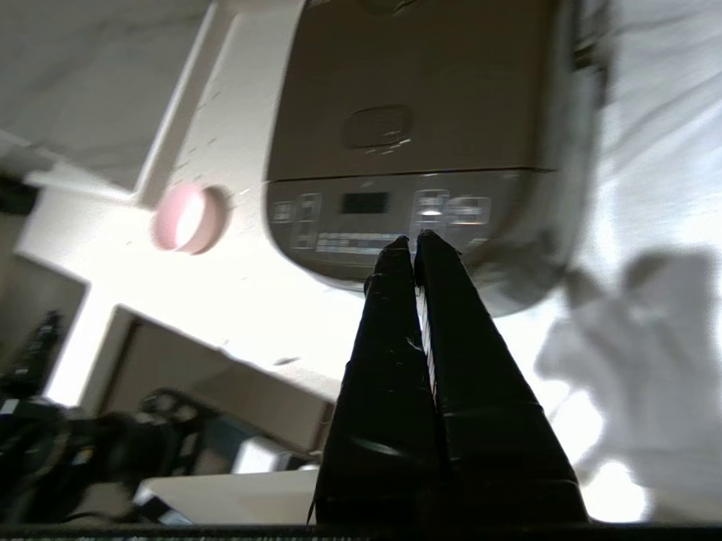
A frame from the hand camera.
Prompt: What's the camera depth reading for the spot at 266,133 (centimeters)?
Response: 72.7cm

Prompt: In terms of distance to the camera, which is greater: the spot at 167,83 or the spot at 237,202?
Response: the spot at 167,83

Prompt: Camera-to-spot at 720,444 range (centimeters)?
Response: 35.4cm

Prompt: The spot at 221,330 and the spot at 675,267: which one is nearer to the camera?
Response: the spot at 675,267

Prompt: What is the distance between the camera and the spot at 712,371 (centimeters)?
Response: 36.8cm

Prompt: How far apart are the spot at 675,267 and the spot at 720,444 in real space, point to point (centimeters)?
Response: 14.3cm

